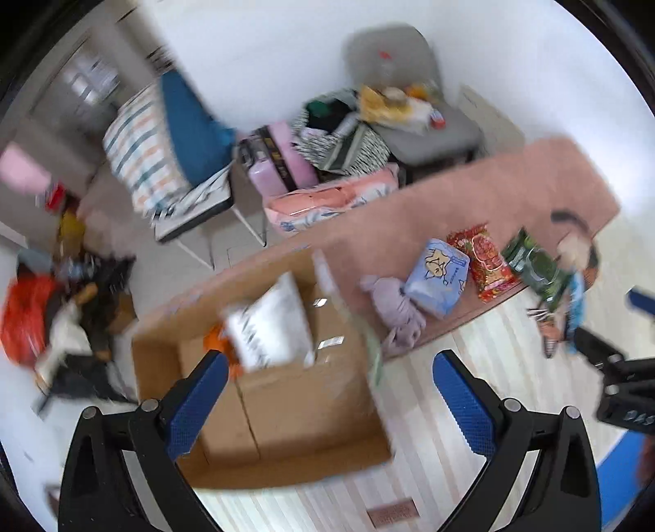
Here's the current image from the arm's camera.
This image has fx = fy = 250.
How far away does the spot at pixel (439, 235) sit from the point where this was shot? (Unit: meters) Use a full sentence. The spot at pixel (439, 235) lies at roughly 0.359 m from the camera.
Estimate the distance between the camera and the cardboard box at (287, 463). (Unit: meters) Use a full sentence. The camera's distance to the cardboard box at (287, 463) comes out to 0.276 m.
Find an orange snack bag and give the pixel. (217, 341)
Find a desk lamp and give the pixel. I'd need a view that shows the desk lamp, and this one doesn't.
